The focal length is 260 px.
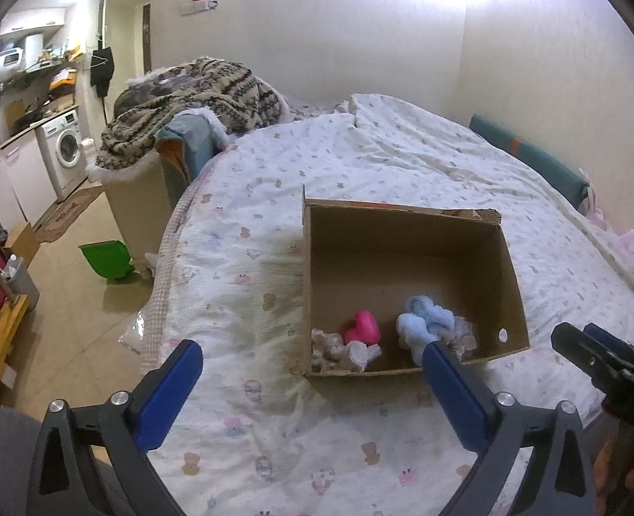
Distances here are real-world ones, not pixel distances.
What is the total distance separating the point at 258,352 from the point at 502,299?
0.342 meters

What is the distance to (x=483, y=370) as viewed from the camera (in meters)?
0.297

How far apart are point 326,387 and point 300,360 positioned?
4.8cm

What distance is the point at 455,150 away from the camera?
1.049 m

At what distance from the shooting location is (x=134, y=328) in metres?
0.793

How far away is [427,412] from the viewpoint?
258mm

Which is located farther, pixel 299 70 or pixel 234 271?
pixel 299 70

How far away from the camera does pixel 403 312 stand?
349mm

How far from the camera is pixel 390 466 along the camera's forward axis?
0.209 metres

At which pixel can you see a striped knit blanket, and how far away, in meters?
[196,97], 0.564 meters

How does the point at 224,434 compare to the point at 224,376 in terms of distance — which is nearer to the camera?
the point at 224,434

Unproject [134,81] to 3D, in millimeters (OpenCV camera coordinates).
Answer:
(-696, -687, 656)

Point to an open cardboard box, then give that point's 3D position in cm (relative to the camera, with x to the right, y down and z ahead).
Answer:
(515, 282), at (26.5, 3.0, 27.9)

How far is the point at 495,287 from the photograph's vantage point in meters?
0.320

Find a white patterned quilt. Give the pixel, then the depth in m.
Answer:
[358,166], 0.817 m

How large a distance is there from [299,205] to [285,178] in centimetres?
11.0

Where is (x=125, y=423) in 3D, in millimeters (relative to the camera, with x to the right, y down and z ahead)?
(-56, 48, 50)

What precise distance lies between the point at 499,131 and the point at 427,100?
631mm

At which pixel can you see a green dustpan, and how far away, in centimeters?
[105,257], 84.5 centimeters

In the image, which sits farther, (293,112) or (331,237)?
(293,112)

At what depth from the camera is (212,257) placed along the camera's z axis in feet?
1.290

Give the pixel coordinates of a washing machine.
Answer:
[65, 148]
